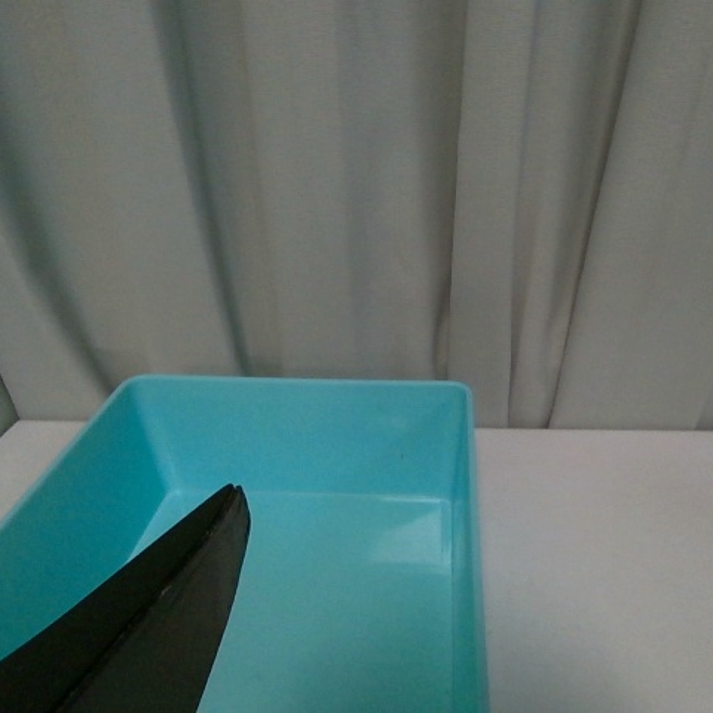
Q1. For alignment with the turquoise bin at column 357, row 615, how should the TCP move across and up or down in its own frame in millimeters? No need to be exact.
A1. Left 51 millimetres, then down 253 millimetres.

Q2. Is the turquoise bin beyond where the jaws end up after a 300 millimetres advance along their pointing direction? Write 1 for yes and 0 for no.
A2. 0

